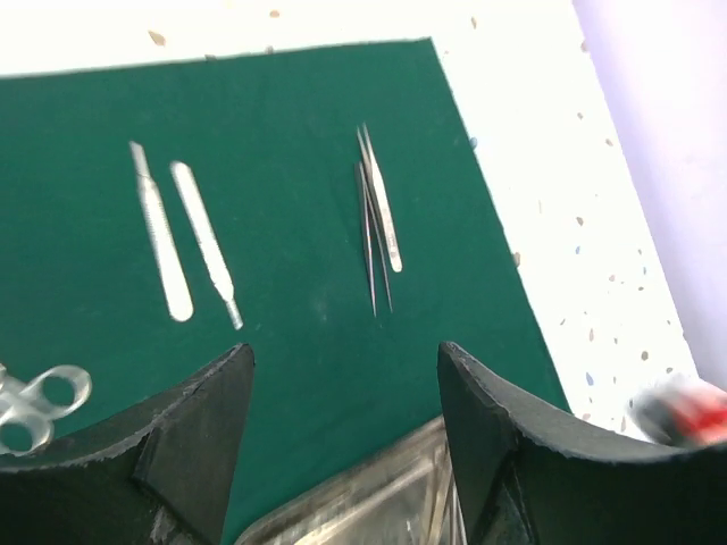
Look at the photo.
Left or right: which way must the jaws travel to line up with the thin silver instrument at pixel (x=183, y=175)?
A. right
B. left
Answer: B
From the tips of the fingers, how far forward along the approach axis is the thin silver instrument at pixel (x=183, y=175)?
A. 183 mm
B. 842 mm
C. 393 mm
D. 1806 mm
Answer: A
